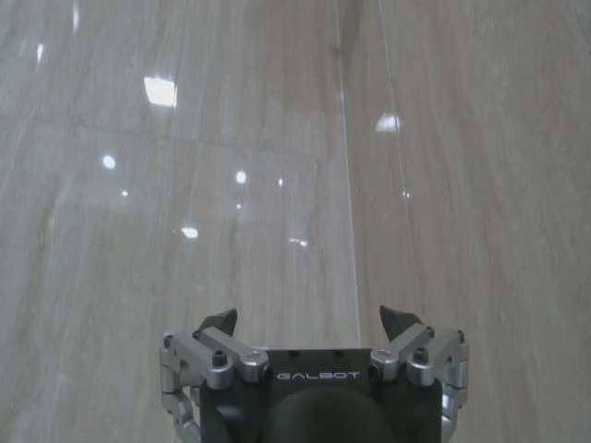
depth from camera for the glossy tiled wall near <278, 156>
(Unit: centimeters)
80.9 cm

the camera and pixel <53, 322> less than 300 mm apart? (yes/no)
No

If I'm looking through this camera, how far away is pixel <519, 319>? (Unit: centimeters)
32.5 cm

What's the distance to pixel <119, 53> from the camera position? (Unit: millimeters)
798 mm

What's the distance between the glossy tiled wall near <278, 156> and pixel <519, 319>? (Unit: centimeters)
60.8 cm

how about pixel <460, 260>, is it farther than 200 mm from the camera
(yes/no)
Yes

